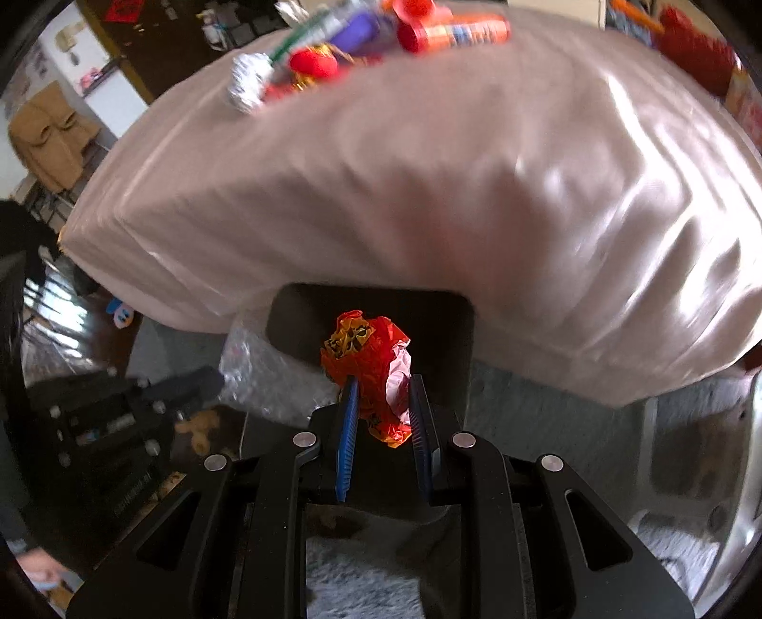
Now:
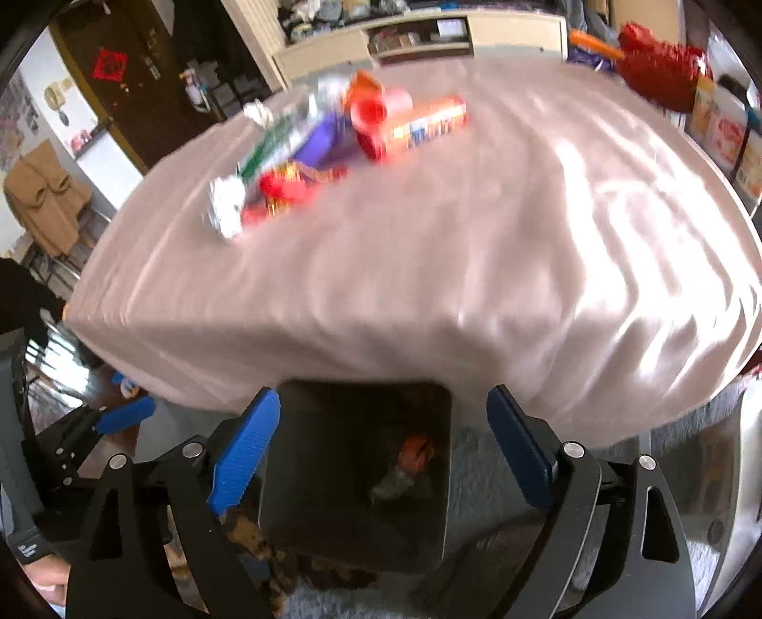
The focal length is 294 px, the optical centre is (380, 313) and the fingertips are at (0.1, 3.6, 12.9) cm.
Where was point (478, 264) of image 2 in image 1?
[532, 126]
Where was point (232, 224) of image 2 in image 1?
[253, 95]
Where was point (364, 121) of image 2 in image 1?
[407, 13]
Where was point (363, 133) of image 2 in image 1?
[405, 24]
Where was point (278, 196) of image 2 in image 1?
[308, 71]
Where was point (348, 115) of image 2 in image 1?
[389, 11]
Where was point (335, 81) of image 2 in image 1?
out of view
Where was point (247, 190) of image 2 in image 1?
[273, 71]
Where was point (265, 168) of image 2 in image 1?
[296, 49]
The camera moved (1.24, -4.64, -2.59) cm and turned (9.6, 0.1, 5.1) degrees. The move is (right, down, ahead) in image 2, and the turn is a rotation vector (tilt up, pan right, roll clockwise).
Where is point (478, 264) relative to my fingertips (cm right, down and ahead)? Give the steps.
Match in image 1: (532, 126)
Lens distortion: too large to triangulate
Estimated depth ≈ 13.6 cm
Right of the camera ≈ 4.8 cm
Down from the camera ≈ -2.4 cm
Offset = (right, down, depth) - fingertips = (4.8, -2.4, 13.6) - (0.1, 3.6, 12.9) = (4.7, -6.0, 0.7) cm
If I closed now, would that point be between the fingertips? no
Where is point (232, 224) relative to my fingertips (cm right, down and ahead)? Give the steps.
Match in image 1: (253, 95)
Lens distortion: too large to triangulate
Estimated depth ≈ 19.3 cm
Right of the camera ≈ -11.0 cm
Down from the camera ≈ -6.6 cm
Offset = (right, down, depth) - fingertips = (-11.0, -6.6, 19.3) - (0.1, 3.6, 12.9) = (-11.1, -10.2, 6.4) cm
If I closed now, would that point be between the fingertips? no
